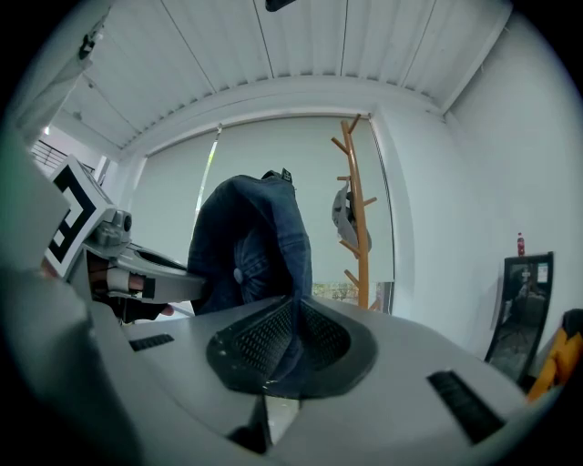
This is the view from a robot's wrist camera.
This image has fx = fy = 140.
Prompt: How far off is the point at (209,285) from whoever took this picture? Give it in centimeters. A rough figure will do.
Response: 14

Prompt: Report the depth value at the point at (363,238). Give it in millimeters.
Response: 427

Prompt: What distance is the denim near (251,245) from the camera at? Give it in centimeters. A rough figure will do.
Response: 13

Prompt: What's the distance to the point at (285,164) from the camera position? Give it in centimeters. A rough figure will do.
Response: 117

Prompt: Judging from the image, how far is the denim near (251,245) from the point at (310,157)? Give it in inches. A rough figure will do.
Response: 49

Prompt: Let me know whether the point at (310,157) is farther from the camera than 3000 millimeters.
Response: no

